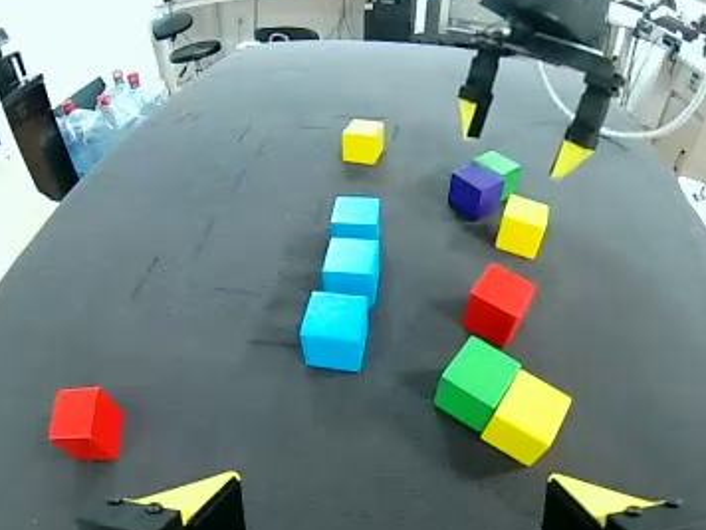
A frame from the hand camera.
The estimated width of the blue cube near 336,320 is 3.2 cm.
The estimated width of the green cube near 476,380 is 2.9 cm.
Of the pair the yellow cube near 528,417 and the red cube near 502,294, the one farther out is the red cube.
